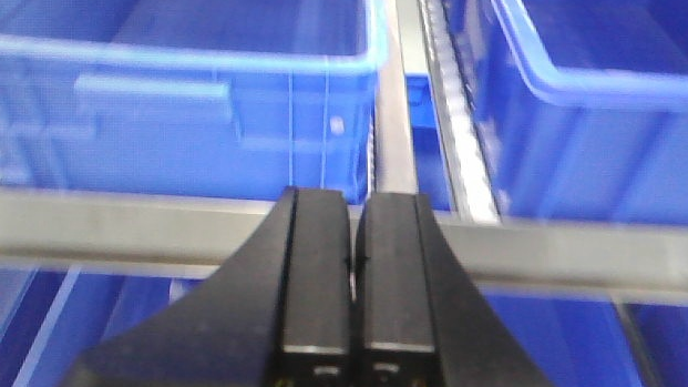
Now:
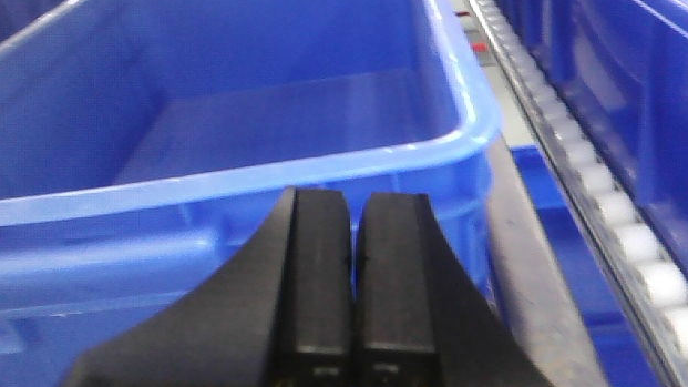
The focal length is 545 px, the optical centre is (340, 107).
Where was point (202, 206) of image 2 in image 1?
[221, 72]
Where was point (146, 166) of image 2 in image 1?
[135, 35]
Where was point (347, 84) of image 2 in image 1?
[300, 0]
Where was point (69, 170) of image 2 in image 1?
[84, 28]
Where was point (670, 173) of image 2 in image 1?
[490, 104]
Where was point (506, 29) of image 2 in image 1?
out of view
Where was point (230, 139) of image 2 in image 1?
[204, 26]
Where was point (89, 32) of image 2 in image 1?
out of view
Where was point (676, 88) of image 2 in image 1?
[500, 54]
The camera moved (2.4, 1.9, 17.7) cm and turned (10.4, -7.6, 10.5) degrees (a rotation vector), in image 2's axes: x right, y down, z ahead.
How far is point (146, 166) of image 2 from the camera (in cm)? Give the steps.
Match in image 1: (135, 35)
Lens distortion: small
Corrected for the turn = (135, 35) rotated by (-10.4, 7.6, -10.5) degrees = (214, 165)
Parallax in x = 214 - 146 = 68 px
Pixels from centre = 214 - 340 = -126 px
Depth = (focal length · move right - pixels from centre · move ahead) / parallax = (545 · 2.4 - (-126) · 17.7) / 68 = (1308 - (-2230.2)) / 68 = 3538.2 / 68 = 52.0 cm
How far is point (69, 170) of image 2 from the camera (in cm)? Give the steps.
Match in image 1: (84, 28)
Lens distortion: small
Corrected for the turn = (84, 28) rotated by (-10.4, 7.6, -10.5) degrees = (167, 167)
Parallax in x = 167 - 69 = 98 px
Pixels from centre = 167 - 340 = -173 px
Depth = (focal length · move right - pixels from centre · move ahead) / parallax = (545 · 2.4 - (-173) · 17.7) / 98 = (1308 - (-3062.1)) / 98 = 4370.1 / 98 = 44.6 cm
